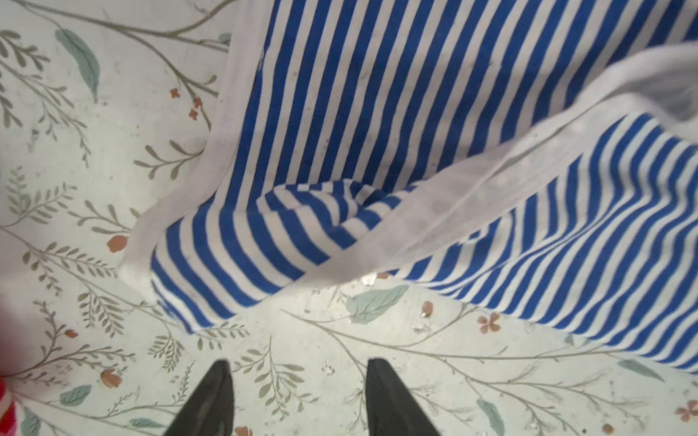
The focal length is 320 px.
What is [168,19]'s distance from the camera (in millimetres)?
114

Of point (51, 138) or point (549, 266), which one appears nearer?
point (51, 138)

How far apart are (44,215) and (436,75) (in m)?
0.187

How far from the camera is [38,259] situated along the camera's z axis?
0.465 ft

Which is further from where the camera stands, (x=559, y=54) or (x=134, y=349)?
(x=134, y=349)

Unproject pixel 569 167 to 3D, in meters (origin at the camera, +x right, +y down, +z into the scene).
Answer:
(0.089, -0.020, 0.146)

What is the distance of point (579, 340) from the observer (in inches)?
7.43

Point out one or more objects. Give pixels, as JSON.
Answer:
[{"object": "white-edged strap", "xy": [219, 268]}]

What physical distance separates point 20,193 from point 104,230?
0.134ft

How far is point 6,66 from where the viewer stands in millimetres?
111

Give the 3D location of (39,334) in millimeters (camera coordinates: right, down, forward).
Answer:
(-167, 59, 156)

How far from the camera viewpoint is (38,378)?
0.166 meters

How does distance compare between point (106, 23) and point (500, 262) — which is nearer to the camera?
point (106, 23)

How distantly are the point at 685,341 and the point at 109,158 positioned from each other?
0.948 feet

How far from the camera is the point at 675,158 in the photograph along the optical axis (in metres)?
0.150

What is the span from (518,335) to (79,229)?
22.5 cm

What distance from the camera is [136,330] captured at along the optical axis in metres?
0.161

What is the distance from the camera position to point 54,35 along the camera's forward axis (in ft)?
0.361
